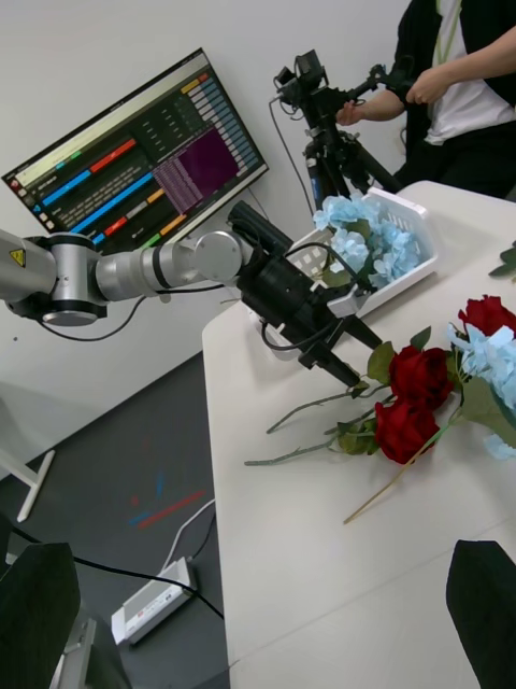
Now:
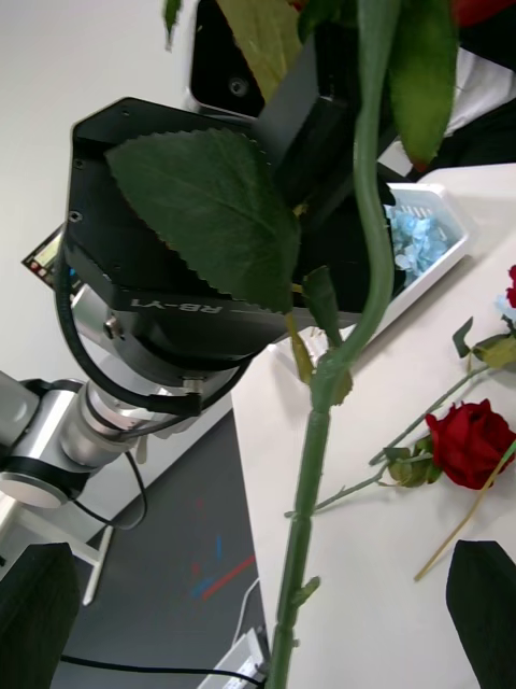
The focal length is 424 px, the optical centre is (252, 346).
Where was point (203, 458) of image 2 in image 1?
[154, 401]
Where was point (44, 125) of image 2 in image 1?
[40, 30]
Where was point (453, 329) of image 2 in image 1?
[412, 333]
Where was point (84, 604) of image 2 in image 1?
[18, 521]
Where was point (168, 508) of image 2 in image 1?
[113, 443]
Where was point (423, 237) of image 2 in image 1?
[401, 248]
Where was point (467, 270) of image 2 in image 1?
[431, 285]
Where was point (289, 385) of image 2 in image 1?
[260, 354]
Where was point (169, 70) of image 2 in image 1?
[184, 3]
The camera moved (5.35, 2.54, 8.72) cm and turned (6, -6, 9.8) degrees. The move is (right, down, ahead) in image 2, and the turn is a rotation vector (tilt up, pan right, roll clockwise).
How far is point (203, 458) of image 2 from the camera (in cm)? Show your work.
In image 1: (154, 401)
Lens distortion: small
With the camera's turn undone = (154, 401) rotated by (-6, 6, -9.8) degrees = (213, 458)
Disparity in x = 213 - 203 = 10 px
Pixels from centre = 213 - 252 = -39 px
Depth = (focal length * move right - pixels from centre * move ahead) / disparity = (424 * 5.35 - (-39) * 8.72) / 10 = (2268.4 - (-340.08)) / 10 = 2608.48 / 10 = 260.8 cm
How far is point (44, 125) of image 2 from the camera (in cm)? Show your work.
In image 1: (40, 30)
Lens distortion: small
With the camera's turn undone = (40, 30) rotated by (-6, 6, -9.8) degrees = (63, 139)
Disparity in x = 63 - 44 = 19 px
Pixels from centre = 63 - 252 = -189 px
Depth = (focal length * move right - pixels from centre * move ahead) / disparity = (424 * 5.35 - (-189) * 8.72) / 19 = (2268.4 - (-1648.08)) / 19 = 3916.48 / 19 = 206.1 cm
